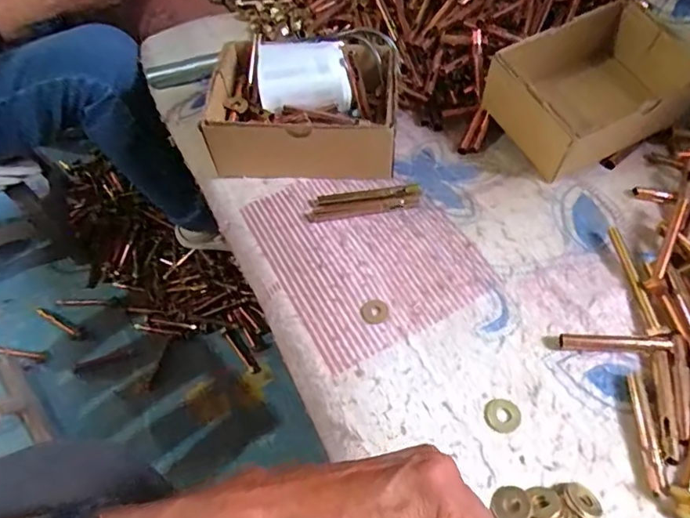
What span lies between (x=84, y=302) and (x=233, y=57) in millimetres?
711

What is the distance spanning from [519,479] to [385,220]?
0.244 meters

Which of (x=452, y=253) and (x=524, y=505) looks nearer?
(x=524, y=505)

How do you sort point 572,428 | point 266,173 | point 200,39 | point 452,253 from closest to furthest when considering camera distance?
point 572,428 → point 452,253 → point 266,173 → point 200,39

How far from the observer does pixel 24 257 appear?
3.605 ft

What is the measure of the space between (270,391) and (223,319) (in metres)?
0.170

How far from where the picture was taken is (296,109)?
49.0 cm

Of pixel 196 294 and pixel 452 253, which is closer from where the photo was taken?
pixel 452 253

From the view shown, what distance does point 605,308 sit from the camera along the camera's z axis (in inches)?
16.53

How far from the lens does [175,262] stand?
1.061 meters

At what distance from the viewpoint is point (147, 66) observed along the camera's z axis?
635mm

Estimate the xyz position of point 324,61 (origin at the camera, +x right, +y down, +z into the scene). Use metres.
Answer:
(-0.020, -0.197, 0.502)

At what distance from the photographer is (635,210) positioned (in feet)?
1.597

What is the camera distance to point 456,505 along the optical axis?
0.244m

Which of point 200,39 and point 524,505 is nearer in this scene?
point 524,505

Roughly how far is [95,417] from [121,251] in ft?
1.070

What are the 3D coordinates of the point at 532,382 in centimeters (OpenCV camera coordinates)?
(14.6, 9.5, 39.1)

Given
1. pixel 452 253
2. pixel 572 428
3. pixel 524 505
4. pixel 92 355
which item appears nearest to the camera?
pixel 524 505

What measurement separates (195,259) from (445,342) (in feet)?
2.420

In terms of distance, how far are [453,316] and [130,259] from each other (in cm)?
82.4

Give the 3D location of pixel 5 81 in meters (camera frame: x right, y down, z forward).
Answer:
(-0.433, -0.228, 0.669)

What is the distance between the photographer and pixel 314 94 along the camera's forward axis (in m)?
0.502

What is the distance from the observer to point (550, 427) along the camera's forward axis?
0.370 metres
